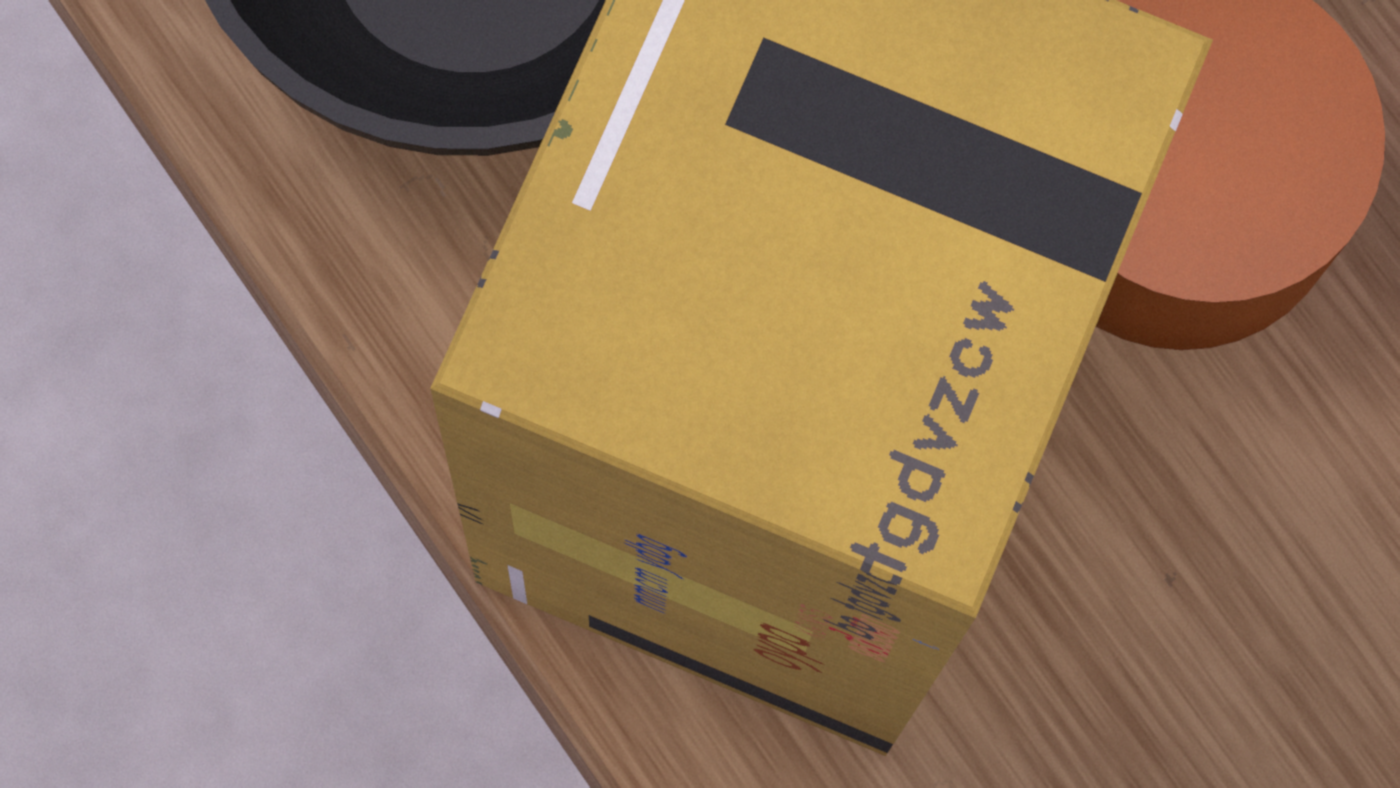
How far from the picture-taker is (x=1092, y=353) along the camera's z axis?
50.1 cm

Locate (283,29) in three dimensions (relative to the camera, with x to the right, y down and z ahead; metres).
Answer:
(-0.059, -0.052, 0.494)

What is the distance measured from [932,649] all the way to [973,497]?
3.1cm

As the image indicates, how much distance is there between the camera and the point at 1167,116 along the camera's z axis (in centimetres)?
37.7

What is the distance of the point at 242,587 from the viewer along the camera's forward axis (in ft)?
4.170

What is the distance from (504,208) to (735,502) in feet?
0.478

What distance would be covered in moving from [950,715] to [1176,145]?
0.085m

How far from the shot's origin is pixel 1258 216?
47.6cm

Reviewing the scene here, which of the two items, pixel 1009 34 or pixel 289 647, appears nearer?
pixel 1009 34

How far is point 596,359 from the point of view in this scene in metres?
0.370

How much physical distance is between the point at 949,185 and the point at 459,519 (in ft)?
0.457

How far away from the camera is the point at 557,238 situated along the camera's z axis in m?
0.373

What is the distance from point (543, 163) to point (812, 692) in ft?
0.364

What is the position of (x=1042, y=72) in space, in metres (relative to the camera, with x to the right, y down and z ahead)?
(0.037, -0.035, 0.378)

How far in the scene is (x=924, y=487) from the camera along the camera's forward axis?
0.368 m

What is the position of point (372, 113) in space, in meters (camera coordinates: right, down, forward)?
(-0.044, -0.038, 0.474)

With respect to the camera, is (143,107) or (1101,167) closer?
(1101,167)

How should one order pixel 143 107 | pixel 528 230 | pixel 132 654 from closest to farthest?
pixel 528 230
pixel 143 107
pixel 132 654

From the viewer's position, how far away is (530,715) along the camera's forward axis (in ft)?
4.145

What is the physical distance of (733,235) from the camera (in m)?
0.373

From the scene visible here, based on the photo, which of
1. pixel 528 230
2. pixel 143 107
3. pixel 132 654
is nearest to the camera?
pixel 528 230

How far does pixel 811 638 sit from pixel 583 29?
0.122 meters
